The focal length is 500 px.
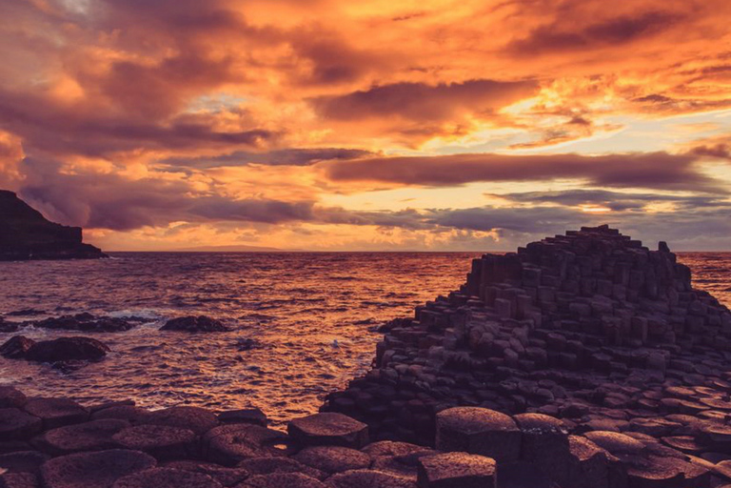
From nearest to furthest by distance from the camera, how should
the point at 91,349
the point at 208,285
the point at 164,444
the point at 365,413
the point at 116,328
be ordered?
1. the point at 164,444
2. the point at 365,413
3. the point at 91,349
4. the point at 116,328
5. the point at 208,285

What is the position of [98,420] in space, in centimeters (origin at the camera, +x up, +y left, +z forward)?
(-315, 477, 898)

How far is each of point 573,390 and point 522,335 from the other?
2.81m

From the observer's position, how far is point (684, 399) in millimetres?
13102

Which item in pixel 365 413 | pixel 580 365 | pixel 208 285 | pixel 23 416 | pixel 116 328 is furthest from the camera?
pixel 208 285

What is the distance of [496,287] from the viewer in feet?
66.4

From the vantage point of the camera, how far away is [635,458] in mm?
8156

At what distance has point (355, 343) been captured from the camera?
85.9 ft

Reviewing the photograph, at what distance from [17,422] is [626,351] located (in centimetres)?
1713

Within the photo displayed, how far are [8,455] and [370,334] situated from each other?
22.0 m

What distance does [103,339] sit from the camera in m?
26.5

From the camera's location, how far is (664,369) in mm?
16094

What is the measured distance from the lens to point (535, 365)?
16.2 m

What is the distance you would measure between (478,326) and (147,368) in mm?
13289

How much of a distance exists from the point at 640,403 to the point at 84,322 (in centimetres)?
2929

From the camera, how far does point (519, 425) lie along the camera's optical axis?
25.1 feet

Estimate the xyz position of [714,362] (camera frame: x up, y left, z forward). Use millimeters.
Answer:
(-4010, -11805, 17031)

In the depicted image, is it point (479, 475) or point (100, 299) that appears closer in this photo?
point (479, 475)

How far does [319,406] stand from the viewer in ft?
51.5

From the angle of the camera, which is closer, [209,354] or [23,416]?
[23,416]

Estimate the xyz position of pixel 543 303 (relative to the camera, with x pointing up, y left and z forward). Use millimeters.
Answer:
(-2347, -7042, 19859)

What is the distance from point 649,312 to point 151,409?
743 inches

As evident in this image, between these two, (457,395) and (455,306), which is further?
(455,306)
